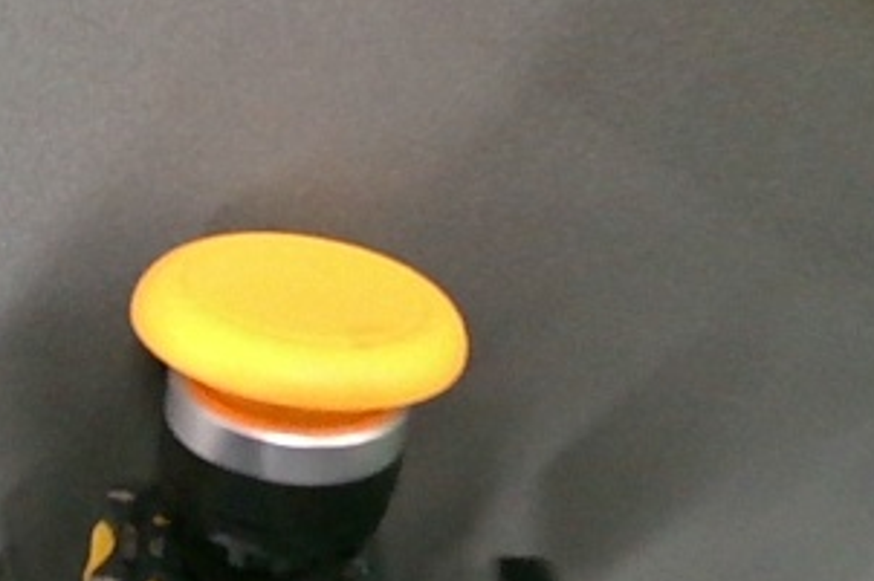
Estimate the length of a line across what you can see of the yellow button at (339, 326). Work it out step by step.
True size ~ 3.8 cm
Endpoints: (131, 305), (468, 339)
Apparent size = sqrt((468 - 131)**2 + (339 - 305)**2) = 339 px
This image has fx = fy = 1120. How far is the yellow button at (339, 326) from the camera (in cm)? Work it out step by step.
Depth = focal length * true size / apparent size = 1120 * 3.8 / 339 = 12.6 cm
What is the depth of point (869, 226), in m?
0.15
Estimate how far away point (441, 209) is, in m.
0.15
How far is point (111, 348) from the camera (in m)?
0.15
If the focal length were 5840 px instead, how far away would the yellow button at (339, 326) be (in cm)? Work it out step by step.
Depth = focal length * true size / apparent size = 5840 * 3.8 / 339 = 65.5 cm
